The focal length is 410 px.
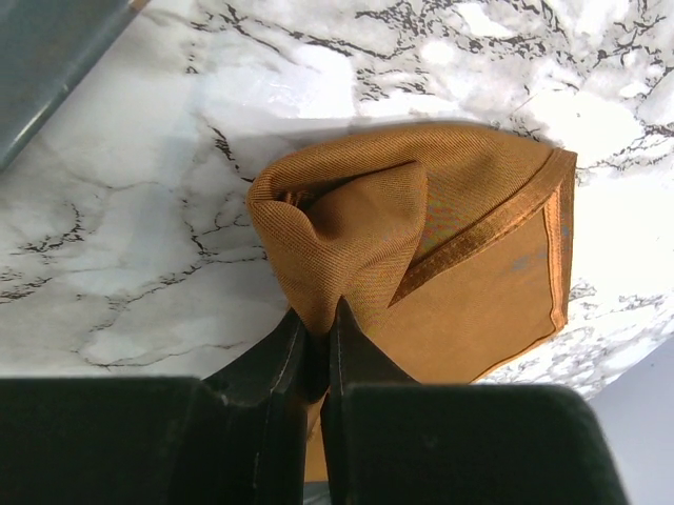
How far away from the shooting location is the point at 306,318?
4.64 inches

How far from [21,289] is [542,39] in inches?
6.68

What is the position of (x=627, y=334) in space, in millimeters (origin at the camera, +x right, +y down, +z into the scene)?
(282, 75, 400)

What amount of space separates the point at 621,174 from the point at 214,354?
0.669 feet

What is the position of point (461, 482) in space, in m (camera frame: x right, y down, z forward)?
(0.009, 0.016, 0.029)

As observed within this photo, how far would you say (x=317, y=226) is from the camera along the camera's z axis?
0.125 metres

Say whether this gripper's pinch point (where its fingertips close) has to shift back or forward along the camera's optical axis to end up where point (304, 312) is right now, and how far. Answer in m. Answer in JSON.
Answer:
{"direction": "back", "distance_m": 0.026}

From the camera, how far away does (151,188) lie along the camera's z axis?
10.9cm

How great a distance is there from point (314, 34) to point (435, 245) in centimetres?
9.9

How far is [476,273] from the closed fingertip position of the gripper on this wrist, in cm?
8.8

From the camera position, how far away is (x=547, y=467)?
0.030m

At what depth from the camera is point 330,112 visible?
114 millimetres

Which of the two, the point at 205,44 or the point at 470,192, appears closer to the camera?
the point at 205,44

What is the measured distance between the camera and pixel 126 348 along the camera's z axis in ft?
0.483

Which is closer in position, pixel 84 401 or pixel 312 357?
pixel 84 401

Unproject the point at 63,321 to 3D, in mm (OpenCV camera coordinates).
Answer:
(-86, 20, 128)

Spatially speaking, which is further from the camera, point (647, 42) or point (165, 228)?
point (647, 42)

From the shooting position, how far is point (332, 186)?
0.428 ft

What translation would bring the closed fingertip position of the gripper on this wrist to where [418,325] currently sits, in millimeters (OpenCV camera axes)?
(47, 16, 63)

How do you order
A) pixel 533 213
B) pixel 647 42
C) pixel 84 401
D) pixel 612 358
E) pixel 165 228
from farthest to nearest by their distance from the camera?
1. pixel 612 358
2. pixel 533 213
3. pixel 647 42
4. pixel 165 228
5. pixel 84 401

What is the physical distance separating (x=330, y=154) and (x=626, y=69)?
4.60 inches

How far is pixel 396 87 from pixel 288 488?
0.103 metres

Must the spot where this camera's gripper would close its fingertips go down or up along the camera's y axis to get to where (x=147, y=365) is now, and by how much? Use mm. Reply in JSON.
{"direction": "down", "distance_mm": 23}

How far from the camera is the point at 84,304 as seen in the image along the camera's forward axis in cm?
12.6

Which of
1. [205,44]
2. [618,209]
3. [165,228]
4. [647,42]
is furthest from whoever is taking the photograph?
[618,209]

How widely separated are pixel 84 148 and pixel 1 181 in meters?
0.020

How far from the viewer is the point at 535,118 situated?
0.146 metres
